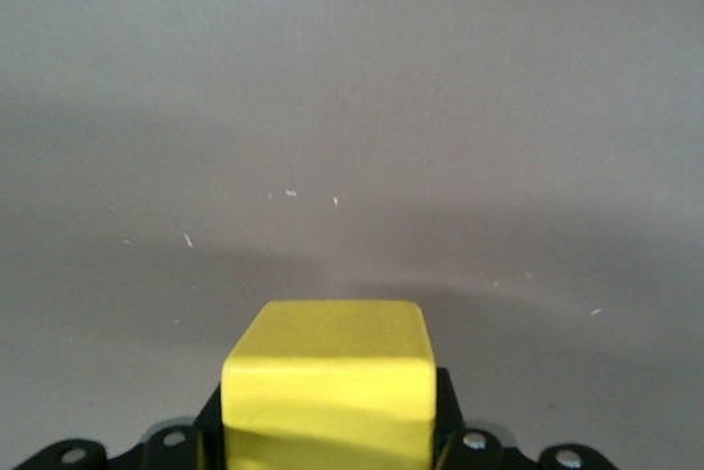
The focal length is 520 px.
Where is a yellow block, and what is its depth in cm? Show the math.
Position in the image: (329, 380)
Edges: (222, 413), (434, 413)
Apparent size = 434 - 222 = 212 px
Real size ≈ 5.0 cm
Depth = focal length · real size / apparent size = 520 · 5.0 / 212 = 12.3 cm
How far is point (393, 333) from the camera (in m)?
0.142
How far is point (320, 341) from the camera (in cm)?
13.3
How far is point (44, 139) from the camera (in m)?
0.237
